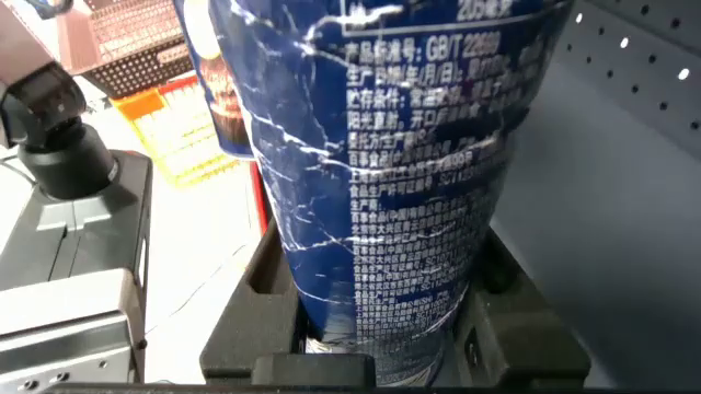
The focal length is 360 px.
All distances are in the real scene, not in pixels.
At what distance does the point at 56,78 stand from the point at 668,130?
551mm

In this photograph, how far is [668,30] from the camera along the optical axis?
0.251 m

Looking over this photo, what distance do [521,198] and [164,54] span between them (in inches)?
24.29

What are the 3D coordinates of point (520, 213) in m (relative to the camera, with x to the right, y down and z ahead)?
(0.121, 0.013, 0.252)

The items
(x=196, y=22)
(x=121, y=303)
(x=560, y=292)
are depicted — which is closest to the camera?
(x=196, y=22)

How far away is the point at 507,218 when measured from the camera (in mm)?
252

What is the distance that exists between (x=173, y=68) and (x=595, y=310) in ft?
2.260

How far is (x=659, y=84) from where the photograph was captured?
26.4 centimetres

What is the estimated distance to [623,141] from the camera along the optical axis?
0.950 ft

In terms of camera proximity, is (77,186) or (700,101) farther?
(77,186)

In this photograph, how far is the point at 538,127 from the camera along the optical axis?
0.309 meters

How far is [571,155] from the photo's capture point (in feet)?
0.930

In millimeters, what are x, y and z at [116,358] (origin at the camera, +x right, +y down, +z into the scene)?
(-214, 150, 328)

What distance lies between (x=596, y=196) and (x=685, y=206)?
0.167 ft

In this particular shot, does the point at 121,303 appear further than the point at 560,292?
Yes

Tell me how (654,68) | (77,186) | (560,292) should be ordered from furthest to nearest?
(77,186) → (654,68) → (560,292)

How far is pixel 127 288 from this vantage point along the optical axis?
0.355m

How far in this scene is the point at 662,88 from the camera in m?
0.264

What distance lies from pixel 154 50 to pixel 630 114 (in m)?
0.664

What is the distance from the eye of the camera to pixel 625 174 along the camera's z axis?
0.263m

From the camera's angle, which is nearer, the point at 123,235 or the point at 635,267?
the point at 635,267

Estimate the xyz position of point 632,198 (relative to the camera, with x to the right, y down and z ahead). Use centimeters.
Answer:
(19.8, 0.2, 24.8)
